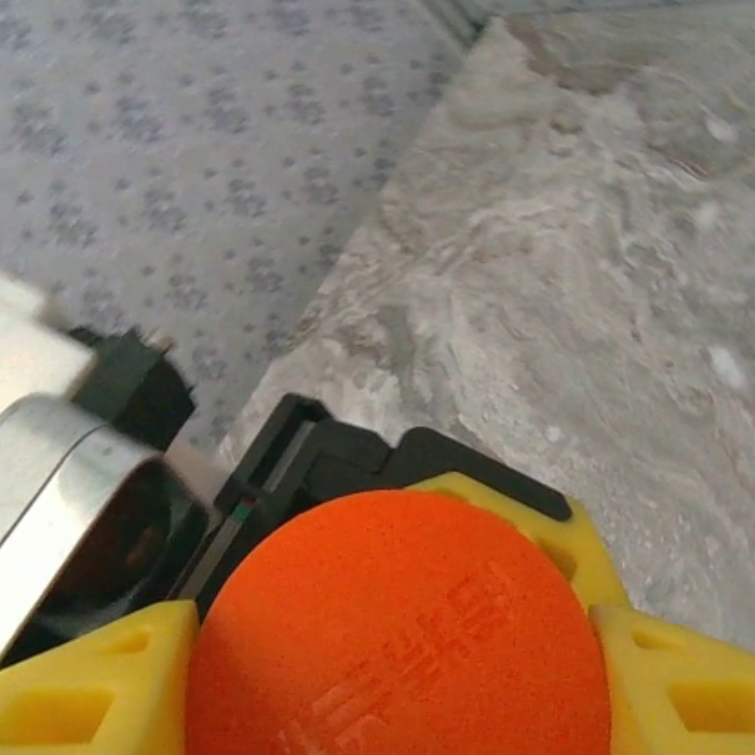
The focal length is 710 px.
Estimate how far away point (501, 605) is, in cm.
7.7
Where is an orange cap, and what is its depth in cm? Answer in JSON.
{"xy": [400, 657], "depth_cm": 7.5}
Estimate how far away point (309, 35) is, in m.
0.716
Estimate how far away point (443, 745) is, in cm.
7.1
